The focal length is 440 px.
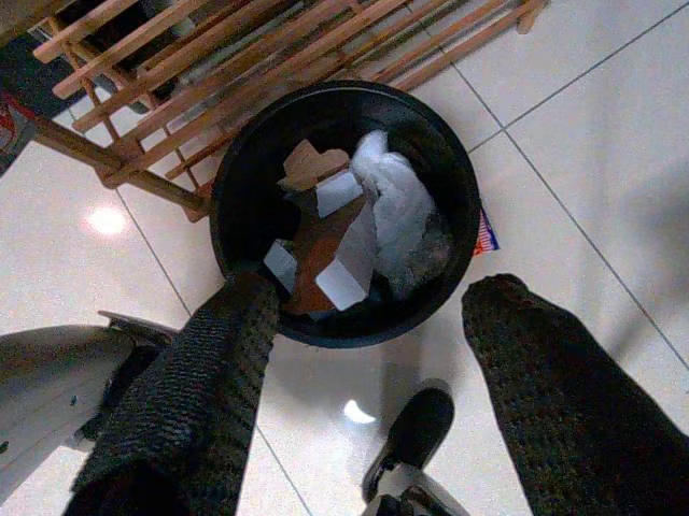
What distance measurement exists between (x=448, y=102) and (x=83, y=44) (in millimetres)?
493

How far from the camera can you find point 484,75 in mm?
671

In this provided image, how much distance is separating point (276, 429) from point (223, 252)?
336 mm

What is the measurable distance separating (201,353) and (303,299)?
0.411m

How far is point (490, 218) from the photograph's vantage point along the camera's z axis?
650 mm

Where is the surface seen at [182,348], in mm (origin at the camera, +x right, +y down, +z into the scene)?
(-25, 15, 67)

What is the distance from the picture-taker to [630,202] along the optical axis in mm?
621

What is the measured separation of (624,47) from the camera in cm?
64.0

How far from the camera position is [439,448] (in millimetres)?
623

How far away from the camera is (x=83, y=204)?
740 mm

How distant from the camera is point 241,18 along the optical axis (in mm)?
488

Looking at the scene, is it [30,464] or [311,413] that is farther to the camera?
[311,413]

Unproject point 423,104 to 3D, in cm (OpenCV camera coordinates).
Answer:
(8.0, -14.7, 43.3)

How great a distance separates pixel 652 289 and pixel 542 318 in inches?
26.12

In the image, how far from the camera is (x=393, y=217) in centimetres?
53.0

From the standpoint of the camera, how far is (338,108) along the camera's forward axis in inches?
19.02

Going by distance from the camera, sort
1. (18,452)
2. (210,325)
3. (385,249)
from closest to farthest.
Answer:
(210,325) → (18,452) → (385,249)

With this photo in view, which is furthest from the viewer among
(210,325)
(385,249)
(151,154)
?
(385,249)

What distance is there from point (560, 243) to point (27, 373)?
631mm

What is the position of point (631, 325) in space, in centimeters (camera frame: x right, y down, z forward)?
(40.3, 10.2, 60.7)

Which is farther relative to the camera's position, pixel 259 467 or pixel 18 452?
pixel 259 467

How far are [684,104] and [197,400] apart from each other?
79.0 centimetres

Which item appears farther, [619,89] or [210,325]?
[619,89]
